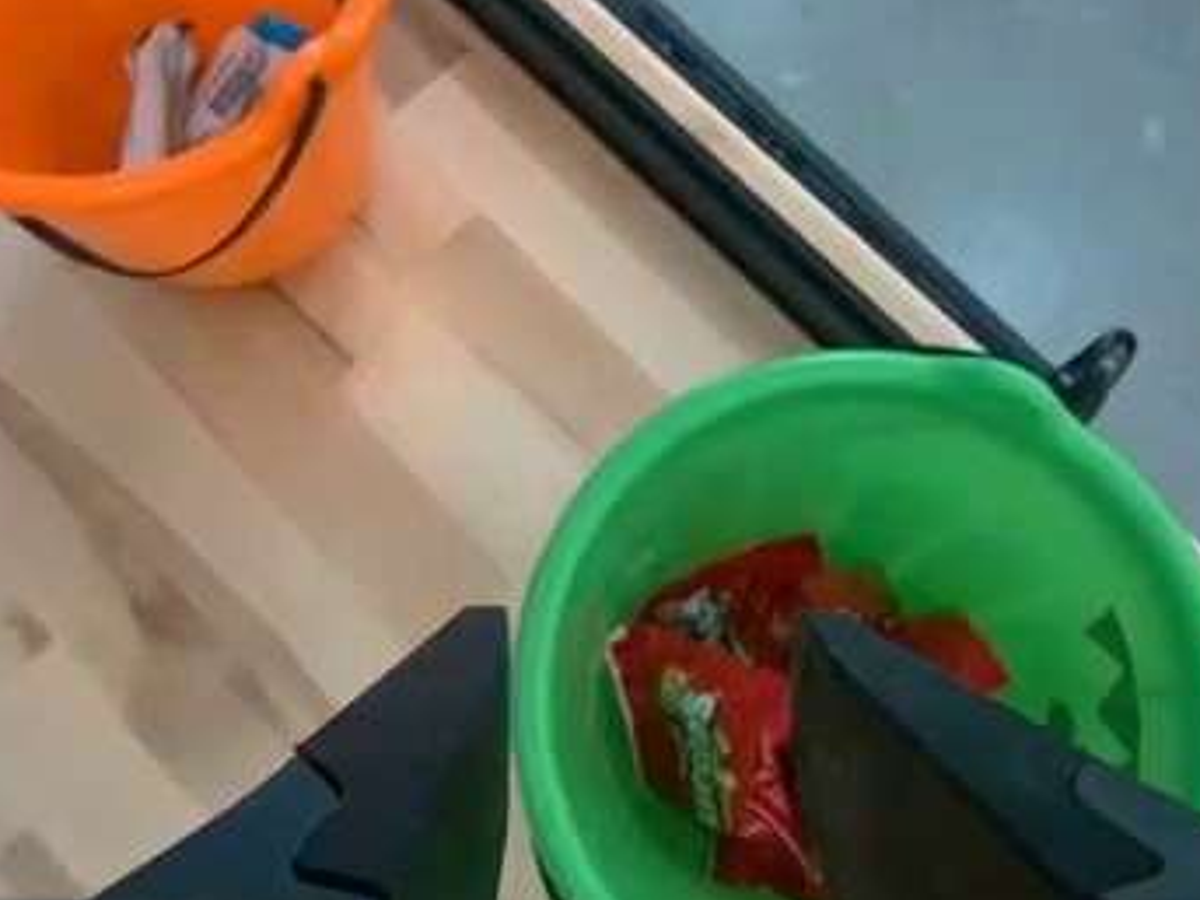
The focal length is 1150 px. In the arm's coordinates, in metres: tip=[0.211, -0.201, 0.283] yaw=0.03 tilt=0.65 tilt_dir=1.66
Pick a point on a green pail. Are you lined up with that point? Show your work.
Green pail: at (988, 523)
Spot straight below the gripper: (640, 777)
Error right in the picture ~ 0.096 m
Error up in the picture ~ 0.064 m
Picture right, in the arm's axes = (cos(yaw), sin(yaw)) = (cos(0.03), sin(0.03)) = (1.000, 0.030)
Picture up, in the arm's axes = (-sin(yaw), cos(yaw)) = (-0.030, 1.000)
Move = error right * picture right + error up * picture up = 0.096 * (1.000, 0.030) + 0.064 * (-0.030, 1.000) = (0.094, 0.067) m
New position = tip + move = (0.211, -0.201) + (0.094, 0.067) = (0.305, -0.134) m
Length of the move = sqrt(0.094**2 + 0.067**2) = 0.115 m
Lined up (within 0.02 m)? 0.115 >= 0.02, so no
